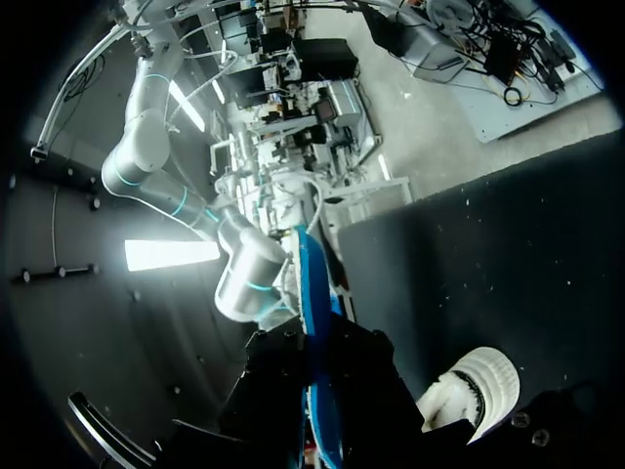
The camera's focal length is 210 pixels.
Q1. Which has the larger distance to the camera, point (472, 284) or point (343, 143)?
A: point (343, 143) B: point (472, 284)
A1. A

Q2. i need the depth for point (209, 327)
A: 3.35 meters B: 7.01 meters
A2. A

Q3. Check: point (406, 382) nearer than 0.6 meters to camera?
A: No B: Yes
A3. B

Q4. Need the farther of point (232, 183) and point (271, 257) from the camera.
A: point (271, 257) B: point (232, 183)
A4. B

Q5. If you measured straight from point (472, 284) to point (318, 118) with a ruler, what would you get?
A: 1.85 meters B: 2.67 meters
A5. A

